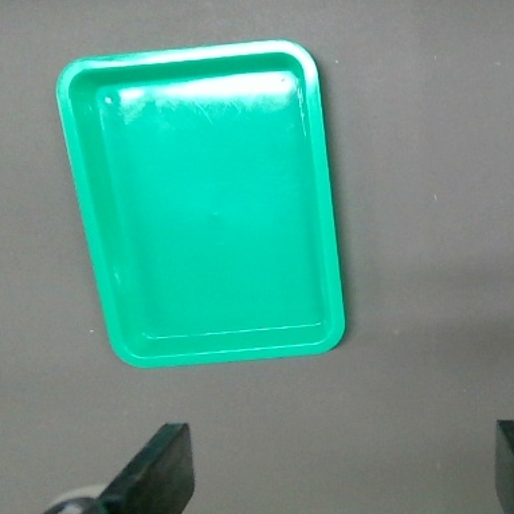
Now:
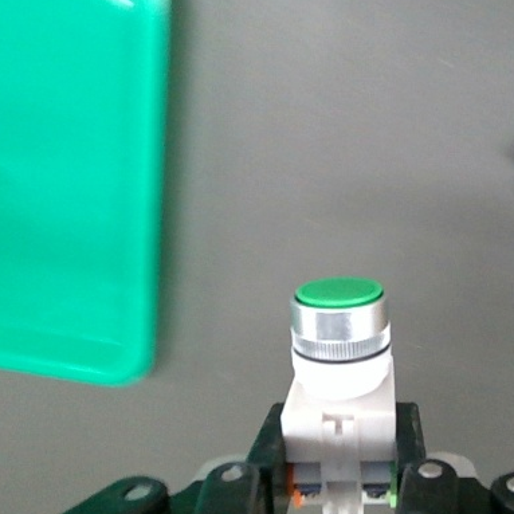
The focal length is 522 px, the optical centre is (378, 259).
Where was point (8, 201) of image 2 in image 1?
[226, 240]
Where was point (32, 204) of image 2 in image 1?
[242, 238]
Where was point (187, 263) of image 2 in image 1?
[354, 251]
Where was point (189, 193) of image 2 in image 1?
[347, 200]
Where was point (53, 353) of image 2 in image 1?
[274, 342]
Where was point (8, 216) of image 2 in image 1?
[227, 251]
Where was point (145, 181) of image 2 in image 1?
[323, 194]
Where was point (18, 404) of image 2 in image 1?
[248, 397]
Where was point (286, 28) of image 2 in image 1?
[390, 72]
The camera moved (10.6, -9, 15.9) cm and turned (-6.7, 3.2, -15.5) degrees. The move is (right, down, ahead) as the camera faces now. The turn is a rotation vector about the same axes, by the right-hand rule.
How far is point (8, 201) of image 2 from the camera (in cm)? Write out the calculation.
In image 1: (226, 240)
Lens distortion: small
With the camera's turn undone = (226, 240) rotated by (6.7, -3.2, 15.5) degrees = (211, 133)
Shift in x = 211 - 8 = 203 px
Pixels from centre = 211 - 378 = -167 px
Depth = (focal length × move right - pixels from centre × move ahead) / shift = (522 × 10.6 - (-167) × 15.9) / 203 = (5533.2 - (-2655.3)) / 203 = 8188.5 / 203 = 40.3 cm
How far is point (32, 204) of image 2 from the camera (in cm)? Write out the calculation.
In image 1: (242, 238)
Lens distortion: small
With the camera's turn undone = (242, 238) rotated by (6.7, -3.2, 15.5) degrees = (228, 135)
Shift in x = 228 - 32 = 196 px
Pixels from centre = 228 - 378 = -150 px
Depth = (focal length × move right - pixels from centre × move ahead) / shift = (522 × 10.6 - (-150) × 15.9) / 196 = (5533.2 - (-2385)) / 196 = 7918.2 / 196 = 40.4 cm
